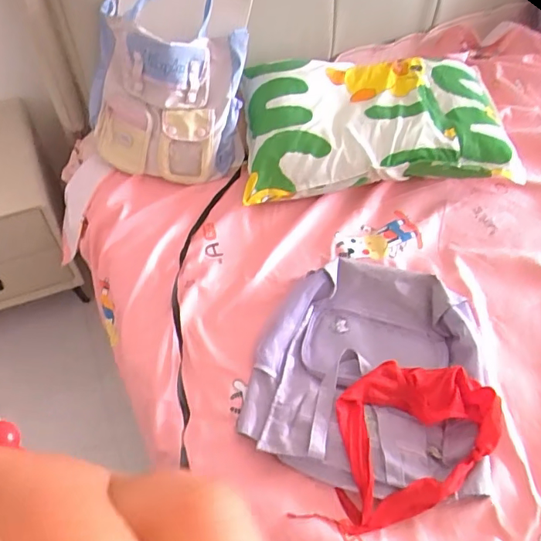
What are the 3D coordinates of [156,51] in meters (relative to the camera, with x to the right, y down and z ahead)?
(-0.204, -0.392, 0.909)

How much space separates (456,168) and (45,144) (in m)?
0.965

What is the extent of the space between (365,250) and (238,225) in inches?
9.65

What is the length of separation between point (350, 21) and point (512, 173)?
0.811m

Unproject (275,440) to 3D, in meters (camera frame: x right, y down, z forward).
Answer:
(0.007, 0.248, 0.740)

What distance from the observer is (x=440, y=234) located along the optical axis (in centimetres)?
91.7

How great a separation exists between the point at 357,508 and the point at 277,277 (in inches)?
15.63

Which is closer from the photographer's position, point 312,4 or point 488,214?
point 488,214

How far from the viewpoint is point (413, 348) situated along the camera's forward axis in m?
0.826

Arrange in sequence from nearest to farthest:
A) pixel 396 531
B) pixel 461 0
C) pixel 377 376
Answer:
pixel 396 531
pixel 377 376
pixel 461 0

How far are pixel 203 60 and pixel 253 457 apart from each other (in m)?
0.680

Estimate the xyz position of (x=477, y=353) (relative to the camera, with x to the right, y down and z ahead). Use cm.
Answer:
(30.8, 12.4, 75.6)

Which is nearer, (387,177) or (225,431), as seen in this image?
(225,431)

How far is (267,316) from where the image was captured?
0.872m

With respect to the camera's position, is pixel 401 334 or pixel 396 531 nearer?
pixel 396 531

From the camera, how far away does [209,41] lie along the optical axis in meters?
0.908

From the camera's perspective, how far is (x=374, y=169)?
0.915 m

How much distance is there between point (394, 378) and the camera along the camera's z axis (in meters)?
0.760

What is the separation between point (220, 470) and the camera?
73.2 cm

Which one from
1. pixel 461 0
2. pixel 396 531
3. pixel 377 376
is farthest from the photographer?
pixel 461 0

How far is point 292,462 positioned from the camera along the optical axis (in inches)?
28.59

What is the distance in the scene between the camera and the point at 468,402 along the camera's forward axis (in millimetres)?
715

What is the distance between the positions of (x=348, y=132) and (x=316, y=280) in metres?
0.289
